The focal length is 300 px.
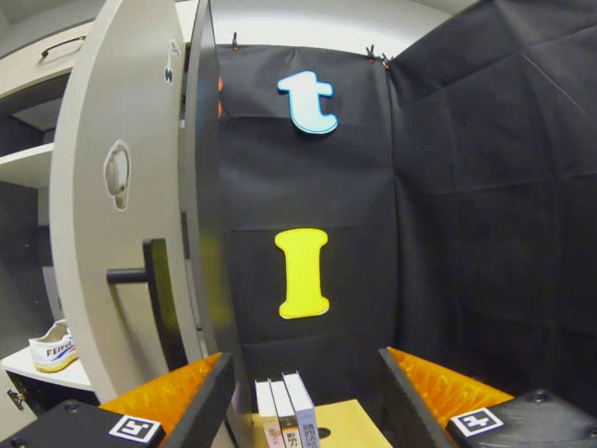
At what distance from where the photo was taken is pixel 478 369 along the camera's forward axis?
59.8cm

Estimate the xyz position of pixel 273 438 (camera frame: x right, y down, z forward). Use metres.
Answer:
(-0.045, 0.439, 0.395)

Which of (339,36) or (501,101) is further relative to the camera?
(339,36)

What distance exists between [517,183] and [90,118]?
0.72 metres

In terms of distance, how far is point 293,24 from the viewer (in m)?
1.00

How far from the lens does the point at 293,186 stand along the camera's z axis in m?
0.86

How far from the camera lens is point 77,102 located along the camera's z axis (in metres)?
0.11

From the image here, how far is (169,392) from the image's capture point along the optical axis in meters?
0.09

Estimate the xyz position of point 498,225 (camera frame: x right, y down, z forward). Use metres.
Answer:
(0.467, 0.005, 0.571)

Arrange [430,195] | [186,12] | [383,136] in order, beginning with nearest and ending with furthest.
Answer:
[186,12]
[430,195]
[383,136]

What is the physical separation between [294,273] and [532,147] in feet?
2.38

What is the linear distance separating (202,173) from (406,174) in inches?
27.32

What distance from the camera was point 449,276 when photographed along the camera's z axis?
72.7 cm

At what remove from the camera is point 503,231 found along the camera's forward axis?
557 mm

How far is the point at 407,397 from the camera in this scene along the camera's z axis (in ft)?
0.29

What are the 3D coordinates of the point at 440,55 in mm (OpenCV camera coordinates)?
(435, -583, 682)

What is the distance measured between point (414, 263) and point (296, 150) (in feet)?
1.78

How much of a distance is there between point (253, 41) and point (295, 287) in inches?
41.34

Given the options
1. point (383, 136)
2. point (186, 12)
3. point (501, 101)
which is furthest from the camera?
point (383, 136)

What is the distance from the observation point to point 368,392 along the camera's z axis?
2.942 ft

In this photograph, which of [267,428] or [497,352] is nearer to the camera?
[267,428]

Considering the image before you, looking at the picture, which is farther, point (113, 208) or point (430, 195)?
point (430, 195)

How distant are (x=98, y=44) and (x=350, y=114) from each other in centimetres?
92.9
